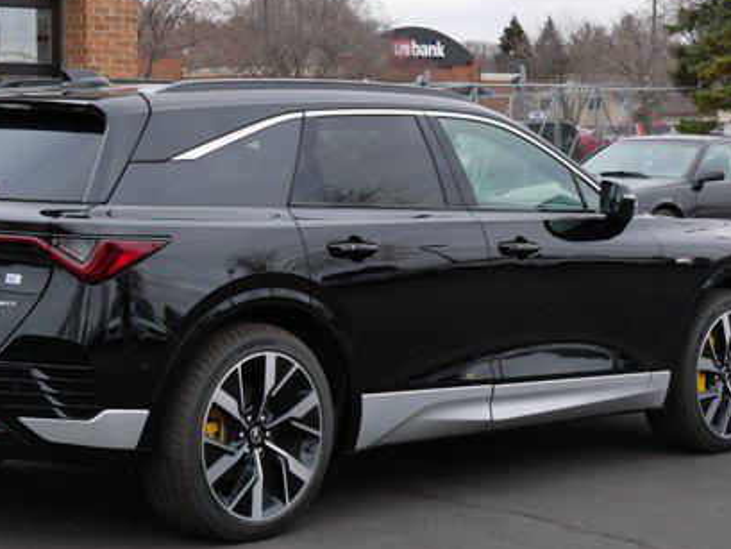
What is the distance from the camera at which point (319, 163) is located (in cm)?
610

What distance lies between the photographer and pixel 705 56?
42.5 metres

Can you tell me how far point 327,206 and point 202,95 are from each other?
64 cm

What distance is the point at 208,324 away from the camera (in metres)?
5.43

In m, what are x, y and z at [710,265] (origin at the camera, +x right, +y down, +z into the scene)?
(1.62, -0.04, 7.46)

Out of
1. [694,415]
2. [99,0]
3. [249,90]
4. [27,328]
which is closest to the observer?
[27,328]

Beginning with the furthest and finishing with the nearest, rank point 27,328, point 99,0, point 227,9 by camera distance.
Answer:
point 227,9 → point 99,0 → point 27,328

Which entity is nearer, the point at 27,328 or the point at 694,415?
the point at 27,328

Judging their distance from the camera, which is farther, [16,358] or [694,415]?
[694,415]

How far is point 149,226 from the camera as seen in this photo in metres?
5.34

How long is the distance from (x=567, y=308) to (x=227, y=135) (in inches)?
71.8

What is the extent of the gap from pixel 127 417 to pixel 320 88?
5.86 ft

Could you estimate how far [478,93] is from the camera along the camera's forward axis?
99.8ft

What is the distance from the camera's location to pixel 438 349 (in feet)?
20.6

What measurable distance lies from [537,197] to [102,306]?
238cm

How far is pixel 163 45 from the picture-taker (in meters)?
45.4

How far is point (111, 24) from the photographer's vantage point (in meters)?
15.7

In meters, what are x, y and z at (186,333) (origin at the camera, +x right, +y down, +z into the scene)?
(-0.61, 0.20, 5.36)

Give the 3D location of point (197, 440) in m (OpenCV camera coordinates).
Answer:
(-0.58, 0.57, 5.39)

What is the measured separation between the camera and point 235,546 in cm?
563

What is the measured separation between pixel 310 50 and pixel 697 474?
4228cm

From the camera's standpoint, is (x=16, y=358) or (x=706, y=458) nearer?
(x=16, y=358)

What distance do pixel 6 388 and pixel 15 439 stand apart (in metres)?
0.18
